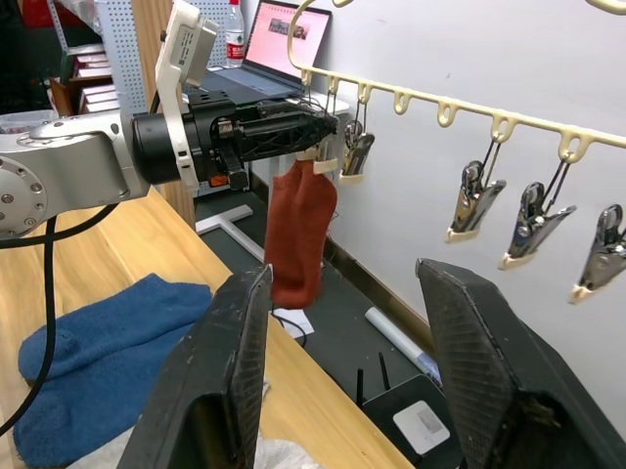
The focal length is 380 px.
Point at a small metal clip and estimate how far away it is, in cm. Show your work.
Position in the image: (533, 227)
Endpoints: (520, 204), (551, 231)
Size in pixels = √((551 − 520)² + (231 − 204)²) = 41 px
True size ≈ 2.2 cm
Distance from the camera = focal length × true size ÷ size in pixels = 380 × 2.2 ÷ 41 = 20.4 cm
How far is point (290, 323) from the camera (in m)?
1.18
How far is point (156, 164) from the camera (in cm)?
26.2
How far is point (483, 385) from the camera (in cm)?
6.7
